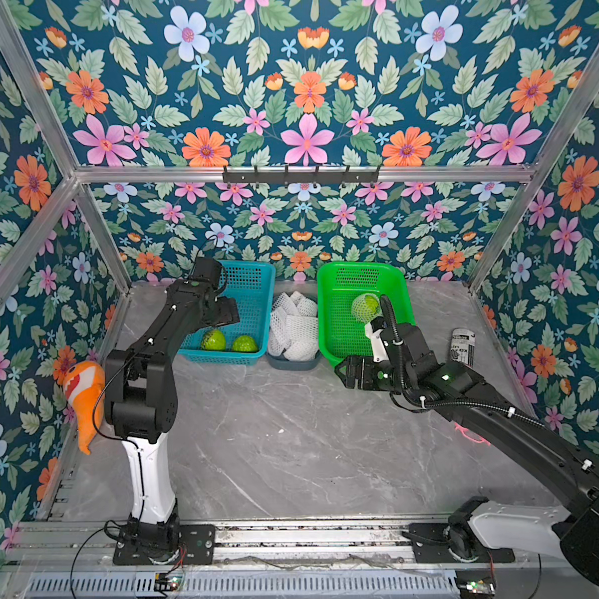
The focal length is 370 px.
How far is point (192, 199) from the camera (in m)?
1.025
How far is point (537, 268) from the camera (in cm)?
97.1
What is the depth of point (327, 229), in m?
1.106
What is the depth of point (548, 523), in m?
0.497
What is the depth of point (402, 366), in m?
0.605
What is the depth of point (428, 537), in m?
0.751
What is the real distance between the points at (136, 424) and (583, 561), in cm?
60.3
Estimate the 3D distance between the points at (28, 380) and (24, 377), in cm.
2.0
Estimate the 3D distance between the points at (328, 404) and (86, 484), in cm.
60.3
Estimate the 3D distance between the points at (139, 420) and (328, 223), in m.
0.785
